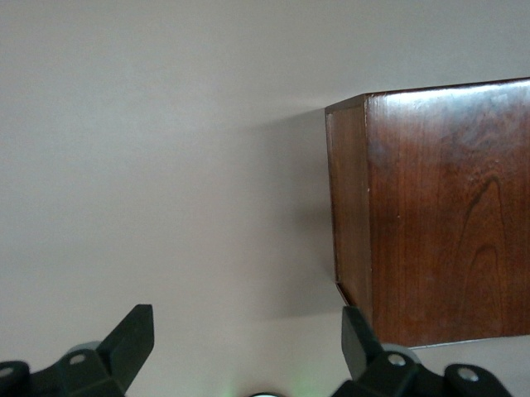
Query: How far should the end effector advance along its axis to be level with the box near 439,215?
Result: approx. 24.1 cm
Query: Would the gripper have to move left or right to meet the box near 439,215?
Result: right
